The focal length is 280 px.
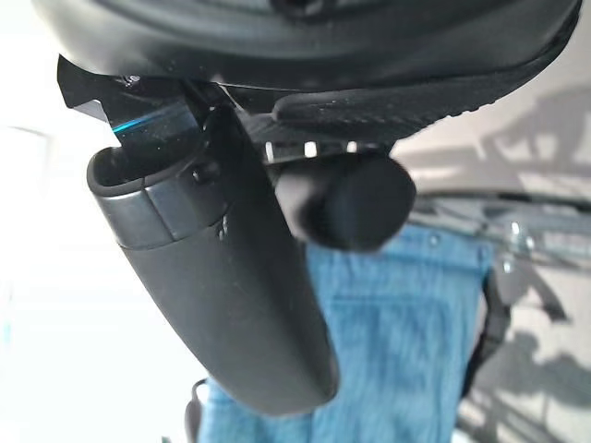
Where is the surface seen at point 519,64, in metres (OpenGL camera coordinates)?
(0.042, 0.031, -0.052)

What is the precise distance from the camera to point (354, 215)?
8.1 centimetres

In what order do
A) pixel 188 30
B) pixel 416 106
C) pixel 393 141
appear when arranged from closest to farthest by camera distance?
1. pixel 188 30
2. pixel 416 106
3. pixel 393 141

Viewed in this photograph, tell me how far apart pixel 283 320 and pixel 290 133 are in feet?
0.162

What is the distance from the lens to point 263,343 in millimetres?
75

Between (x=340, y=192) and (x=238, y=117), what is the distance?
0.034m

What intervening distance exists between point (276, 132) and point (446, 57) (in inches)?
1.58

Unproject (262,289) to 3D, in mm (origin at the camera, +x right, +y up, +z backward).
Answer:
(-8, -14, -68)

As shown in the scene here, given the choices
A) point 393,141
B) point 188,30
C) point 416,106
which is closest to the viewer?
point 188,30

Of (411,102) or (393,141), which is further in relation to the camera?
(393,141)

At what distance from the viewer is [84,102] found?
5.6 cm

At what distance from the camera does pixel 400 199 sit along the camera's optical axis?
8.8 cm

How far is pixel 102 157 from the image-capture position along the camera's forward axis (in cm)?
6.0

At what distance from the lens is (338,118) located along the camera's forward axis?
0.212 feet

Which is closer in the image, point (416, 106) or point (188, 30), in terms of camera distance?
point (188, 30)

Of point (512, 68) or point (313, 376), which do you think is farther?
point (313, 376)

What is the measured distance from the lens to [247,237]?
63mm

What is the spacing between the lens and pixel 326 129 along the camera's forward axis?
0.071 m

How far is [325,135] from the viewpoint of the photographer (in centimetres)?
7.4

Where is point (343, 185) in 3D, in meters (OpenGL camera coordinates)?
(0.014, 0.013, -0.081)

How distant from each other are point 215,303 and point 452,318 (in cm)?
41.2

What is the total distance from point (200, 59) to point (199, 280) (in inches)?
1.73

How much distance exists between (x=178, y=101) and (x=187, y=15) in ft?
0.053
